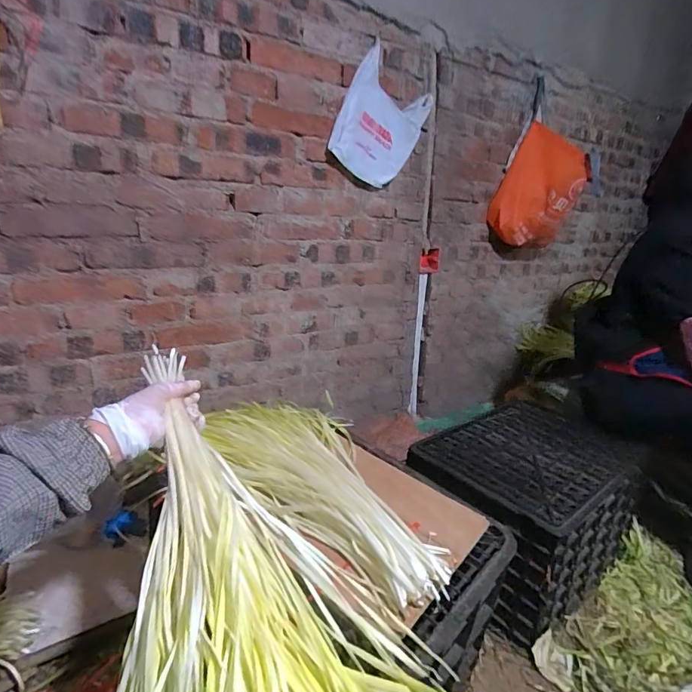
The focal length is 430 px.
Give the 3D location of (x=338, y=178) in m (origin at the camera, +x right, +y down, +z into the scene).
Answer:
(-0.021, -0.466, 1.205)

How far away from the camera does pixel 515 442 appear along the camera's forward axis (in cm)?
103.5

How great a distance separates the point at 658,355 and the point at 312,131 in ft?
3.383

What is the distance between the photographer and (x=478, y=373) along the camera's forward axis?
184.6 cm

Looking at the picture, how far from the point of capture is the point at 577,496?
822 millimetres

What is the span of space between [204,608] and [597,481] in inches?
31.62

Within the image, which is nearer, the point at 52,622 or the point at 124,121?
the point at 52,622

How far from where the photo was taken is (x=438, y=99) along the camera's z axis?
1.431 metres

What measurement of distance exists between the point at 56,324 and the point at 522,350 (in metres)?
1.649

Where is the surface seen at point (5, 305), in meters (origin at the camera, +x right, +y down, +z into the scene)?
(-0.672, -0.081, 0.859)

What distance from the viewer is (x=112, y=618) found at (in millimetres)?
782

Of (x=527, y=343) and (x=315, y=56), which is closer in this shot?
(x=315, y=56)

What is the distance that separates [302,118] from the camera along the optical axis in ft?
3.627

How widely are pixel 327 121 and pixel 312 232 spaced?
0.946 feet

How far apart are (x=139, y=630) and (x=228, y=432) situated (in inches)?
16.36

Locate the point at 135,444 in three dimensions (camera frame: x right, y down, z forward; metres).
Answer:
(-0.235, 0.110, 0.484)

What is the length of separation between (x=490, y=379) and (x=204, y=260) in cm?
130.6

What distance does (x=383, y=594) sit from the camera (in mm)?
531

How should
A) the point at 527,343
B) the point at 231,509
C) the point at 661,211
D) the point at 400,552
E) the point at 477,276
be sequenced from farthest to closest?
1. the point at 527,343
2. the point at 477,276
3. the point at 661,211
4. the point at 400,552
5. the point at 231,509

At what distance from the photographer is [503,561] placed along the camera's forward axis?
0.639 m

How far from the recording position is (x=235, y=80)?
3.254ft

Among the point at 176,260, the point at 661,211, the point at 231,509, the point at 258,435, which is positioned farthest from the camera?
the point at 661,211

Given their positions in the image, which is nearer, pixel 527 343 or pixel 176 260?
pixel 176 260
